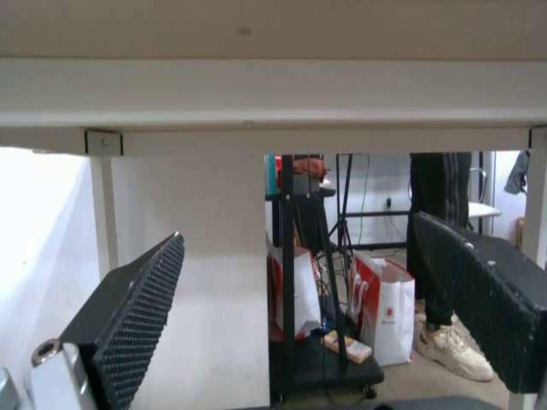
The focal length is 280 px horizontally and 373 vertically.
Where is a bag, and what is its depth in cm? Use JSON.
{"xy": [380, 306], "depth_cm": 112.6}
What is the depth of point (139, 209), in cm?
81.1
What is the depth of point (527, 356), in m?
0.066
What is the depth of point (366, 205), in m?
3.026
